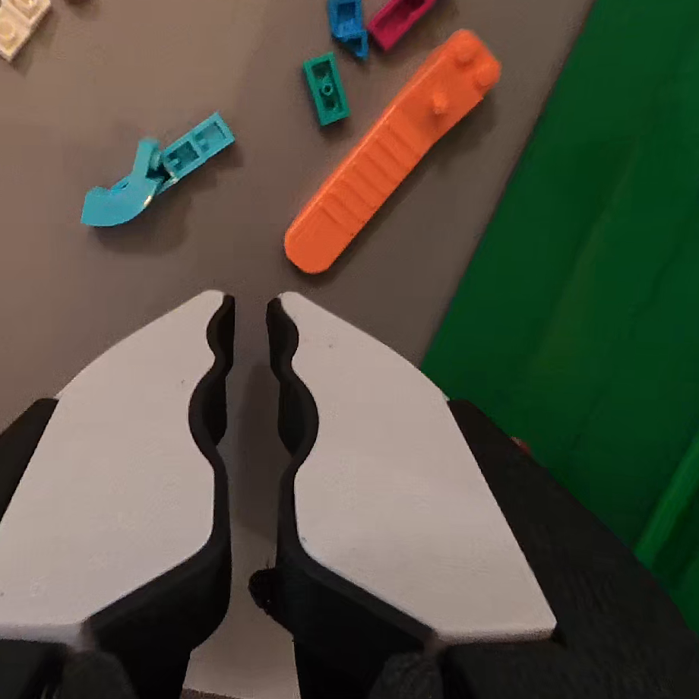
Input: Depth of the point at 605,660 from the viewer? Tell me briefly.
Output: 6.7 cm.
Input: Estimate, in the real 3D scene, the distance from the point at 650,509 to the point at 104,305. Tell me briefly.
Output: approx 13.0 cm
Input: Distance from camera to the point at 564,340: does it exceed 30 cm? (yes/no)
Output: No.
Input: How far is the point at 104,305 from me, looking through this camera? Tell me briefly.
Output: Around 15.7 cm.
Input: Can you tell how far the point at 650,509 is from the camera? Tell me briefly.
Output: The depth is 10.3 cm.
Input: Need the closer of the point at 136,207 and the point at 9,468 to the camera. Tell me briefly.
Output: The point at 9,468.
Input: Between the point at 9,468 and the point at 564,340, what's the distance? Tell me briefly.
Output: It's about 10.9 cm.
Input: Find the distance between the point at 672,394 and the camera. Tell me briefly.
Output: Around 10.8 cm.
